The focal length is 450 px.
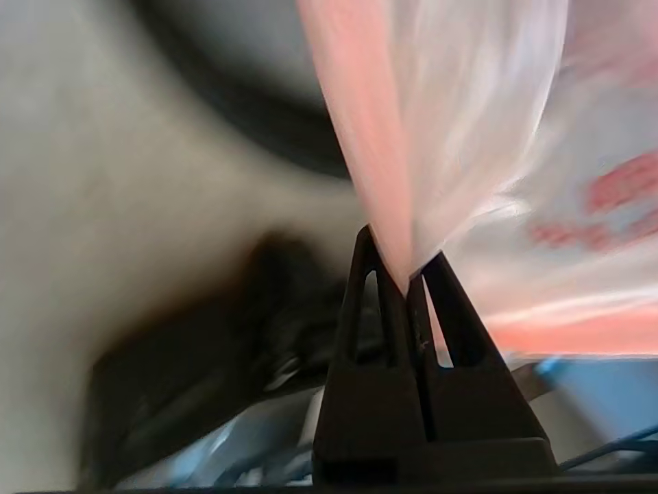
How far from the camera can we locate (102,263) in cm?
52.6

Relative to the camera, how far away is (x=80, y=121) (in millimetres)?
427

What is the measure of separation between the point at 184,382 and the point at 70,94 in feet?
0.901

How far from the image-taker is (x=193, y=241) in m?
0.559

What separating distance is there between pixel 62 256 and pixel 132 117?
176 millimetres

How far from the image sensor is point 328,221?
24.88 inches

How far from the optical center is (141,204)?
502 mm

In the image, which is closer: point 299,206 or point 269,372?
point 269,372

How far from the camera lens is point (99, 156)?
0.453 metres

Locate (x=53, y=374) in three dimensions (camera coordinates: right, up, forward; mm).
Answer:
(-353, -164, 593)

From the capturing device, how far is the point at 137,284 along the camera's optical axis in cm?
56.3

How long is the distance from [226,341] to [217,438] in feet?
0.301

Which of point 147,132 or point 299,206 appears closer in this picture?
point 147,132

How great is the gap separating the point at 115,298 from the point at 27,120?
231 mm

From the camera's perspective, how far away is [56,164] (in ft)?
1.448

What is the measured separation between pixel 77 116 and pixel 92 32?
77 millimetres

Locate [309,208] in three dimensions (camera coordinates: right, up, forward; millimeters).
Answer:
(-26, 51, 604)

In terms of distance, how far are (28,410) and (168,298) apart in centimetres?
23.9

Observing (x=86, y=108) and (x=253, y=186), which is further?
(x=253, y=186)

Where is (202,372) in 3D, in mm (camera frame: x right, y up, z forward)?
(-114, -113, 410)

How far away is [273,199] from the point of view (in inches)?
22.47
